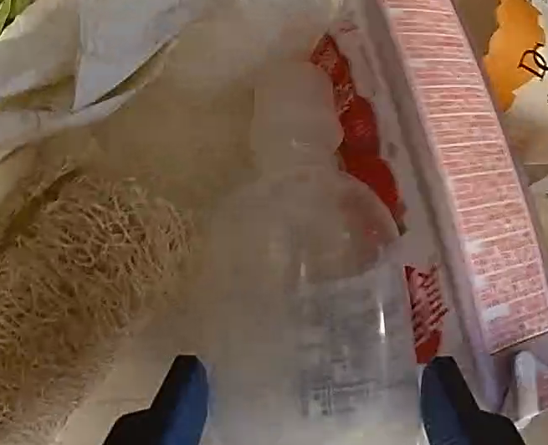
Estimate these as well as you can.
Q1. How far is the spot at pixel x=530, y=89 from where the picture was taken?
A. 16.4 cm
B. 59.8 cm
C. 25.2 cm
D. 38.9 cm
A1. A

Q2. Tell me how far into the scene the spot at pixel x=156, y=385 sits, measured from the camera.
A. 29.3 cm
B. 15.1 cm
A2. B

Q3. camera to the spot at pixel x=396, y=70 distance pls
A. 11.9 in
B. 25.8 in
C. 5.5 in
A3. C

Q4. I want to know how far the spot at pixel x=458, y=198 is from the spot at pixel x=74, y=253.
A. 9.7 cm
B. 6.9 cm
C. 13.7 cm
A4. A

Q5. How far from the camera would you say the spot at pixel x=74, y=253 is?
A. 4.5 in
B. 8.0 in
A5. A

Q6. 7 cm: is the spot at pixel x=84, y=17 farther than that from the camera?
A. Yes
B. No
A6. A

